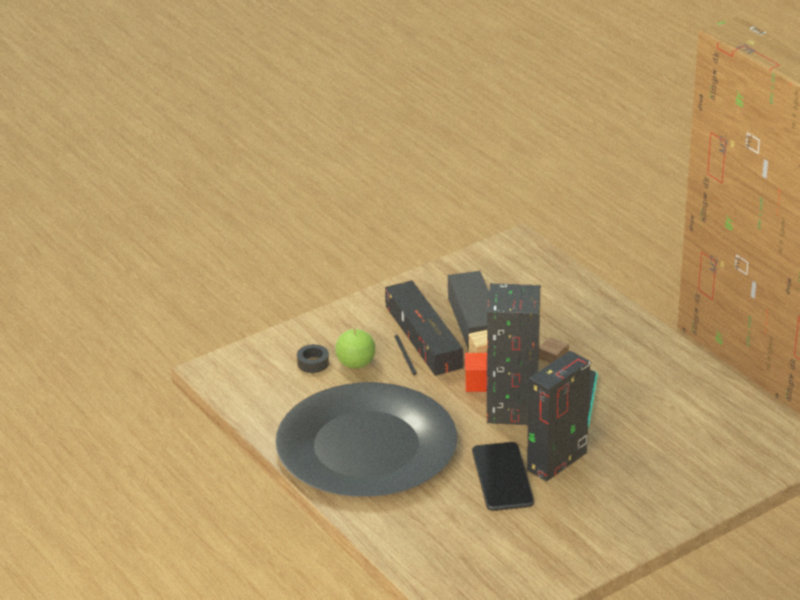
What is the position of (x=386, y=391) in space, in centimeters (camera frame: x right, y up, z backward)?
(-2.0, -13.8, -313.8)

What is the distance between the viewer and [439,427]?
3.066 m

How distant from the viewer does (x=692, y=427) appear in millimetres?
3075

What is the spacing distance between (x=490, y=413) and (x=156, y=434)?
1467 millimetres

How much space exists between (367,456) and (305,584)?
103.6 centimetres

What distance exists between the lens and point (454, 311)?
3.316m

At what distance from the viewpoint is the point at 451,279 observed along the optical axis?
10.897 feet

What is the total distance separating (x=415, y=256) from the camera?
4922 millimetres

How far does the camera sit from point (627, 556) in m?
2.847

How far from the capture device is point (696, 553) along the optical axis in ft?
13.301

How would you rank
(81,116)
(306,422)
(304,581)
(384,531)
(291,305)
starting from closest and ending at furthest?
(384,531) < (306,422) < (304,581) < (291,305) < (81,116)

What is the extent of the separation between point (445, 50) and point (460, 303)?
2586mm

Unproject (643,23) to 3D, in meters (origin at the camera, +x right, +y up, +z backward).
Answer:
(0.688, 0.781, -5.865)

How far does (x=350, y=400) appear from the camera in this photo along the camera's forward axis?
3127 millimetres

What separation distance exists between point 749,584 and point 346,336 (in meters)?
1.199

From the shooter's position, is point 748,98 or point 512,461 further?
point 748,98

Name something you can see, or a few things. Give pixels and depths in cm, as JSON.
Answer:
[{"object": "plate", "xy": [366, 439], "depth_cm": 306.0}]
